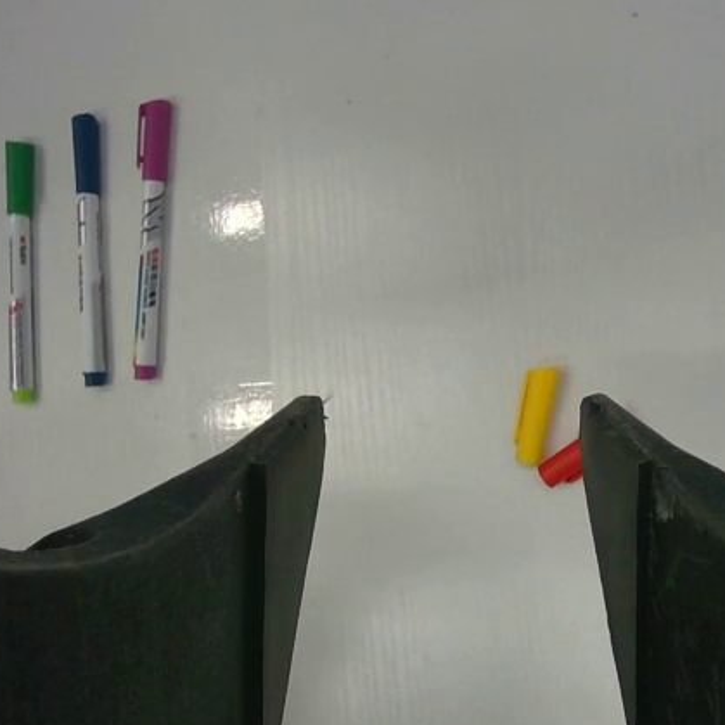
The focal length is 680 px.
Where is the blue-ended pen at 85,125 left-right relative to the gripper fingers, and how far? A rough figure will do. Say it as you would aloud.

Left: eight inches

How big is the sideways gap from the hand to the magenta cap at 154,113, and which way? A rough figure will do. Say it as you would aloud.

Left: six inches

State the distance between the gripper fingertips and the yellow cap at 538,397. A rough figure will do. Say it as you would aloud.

Five inches

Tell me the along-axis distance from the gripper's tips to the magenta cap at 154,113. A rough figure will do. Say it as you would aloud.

Nine inches

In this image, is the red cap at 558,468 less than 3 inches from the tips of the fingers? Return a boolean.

False

